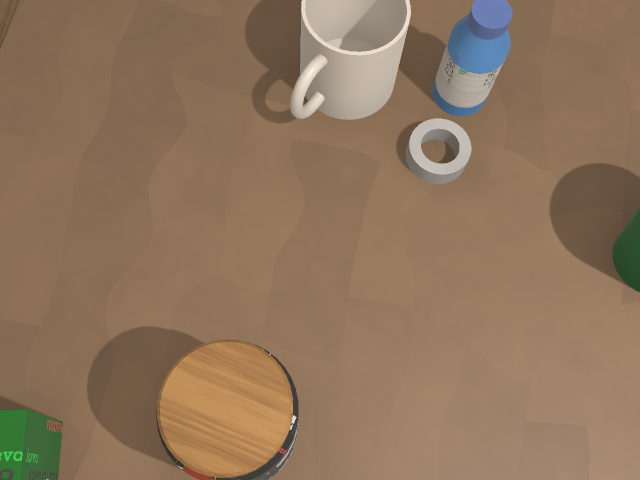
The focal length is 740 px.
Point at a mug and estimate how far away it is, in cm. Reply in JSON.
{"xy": [344, 71], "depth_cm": 56.1}
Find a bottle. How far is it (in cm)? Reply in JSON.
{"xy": [473, 58], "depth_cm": 55.8}
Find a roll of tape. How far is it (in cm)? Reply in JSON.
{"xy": [446, 135], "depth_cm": 61.5}
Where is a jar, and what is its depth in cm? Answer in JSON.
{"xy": [228, 412], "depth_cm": 41.7}
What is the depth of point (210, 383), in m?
0.422
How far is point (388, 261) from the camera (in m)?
0.588
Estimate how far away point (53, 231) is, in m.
0.586
